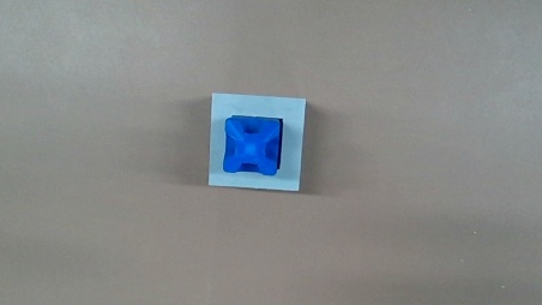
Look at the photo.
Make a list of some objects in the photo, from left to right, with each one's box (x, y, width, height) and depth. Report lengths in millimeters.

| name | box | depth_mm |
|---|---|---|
| light blue square box | [209, 94, 97, 97] | 442 |
| blue plastic block | [223, 115, 59, 62] | 400 |

